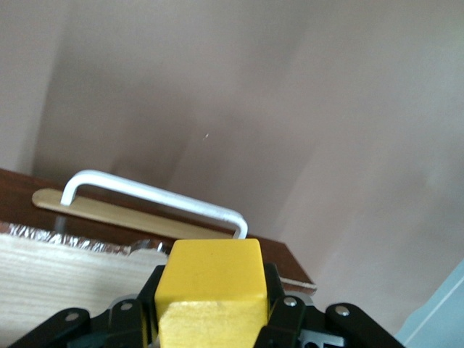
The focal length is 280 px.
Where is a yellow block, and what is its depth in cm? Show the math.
Position in the image: (212, 291)
Endpoints: (156, 293), (266, 293)
Size in the image = 266 - 156 = 110 px
True size ~ 4.6 cm
Depth = focal length * true size / size in the image = 280 * 4.6 / 110 = 11.7 cm
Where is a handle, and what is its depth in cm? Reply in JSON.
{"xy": [94, 177], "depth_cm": 22.3}
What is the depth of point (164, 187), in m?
0.397
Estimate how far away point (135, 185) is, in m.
0.238
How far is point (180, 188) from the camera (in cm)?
40.3
